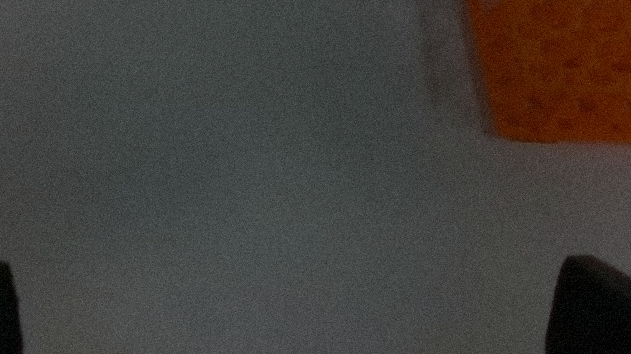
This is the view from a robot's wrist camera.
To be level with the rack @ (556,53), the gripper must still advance 34.0 cm.
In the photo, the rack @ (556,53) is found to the right of the gripper.
